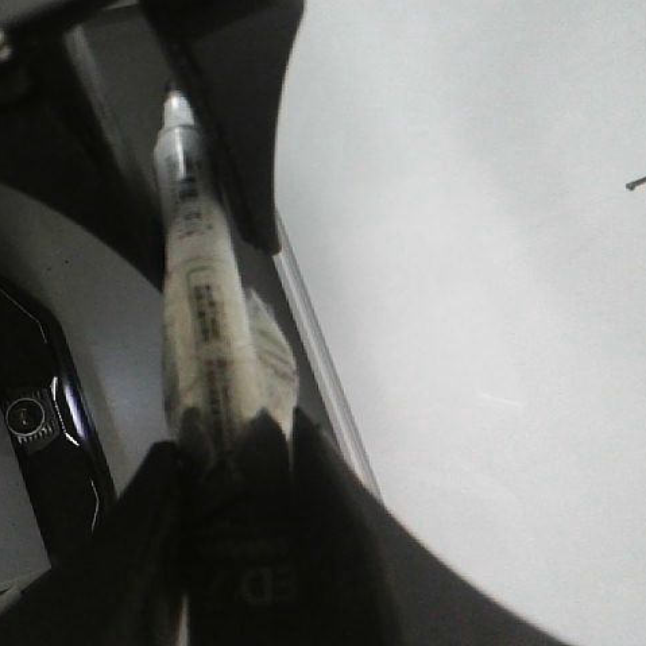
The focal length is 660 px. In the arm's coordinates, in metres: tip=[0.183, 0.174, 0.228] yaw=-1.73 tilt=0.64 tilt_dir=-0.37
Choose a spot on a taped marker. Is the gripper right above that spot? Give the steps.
Taped marker: at (201, 296)
Spot straight below the gripper: (247, 489)
Error right in the image ≈ -0.007 m
Error up in the image ≈ 0.037 m
Image right, in the arm's axes = (cos(yaw), sin(yaw)) = (cos(-1.73), sin(-1.73)) = (-0.159, -0.987)
Image up, in the arm's axes = (-sin(yaw), cos(yaw)) = (0.987, -0.159)
Move = error right × image right + error up × image up = -0.007 × (-0.159, -0.987) + 0.037 × (0.987, -0.159) = (0.038, 0.001) m
Target = tip + move = (0.183, 0.174) + (0.038, 0.001) = (0.221, 0.175) m
Distance to move = √(0.038² + 0.001²) = 0.038 m
Lined up (within 0.02 m)? 0.038 ≥ 0.02, so no
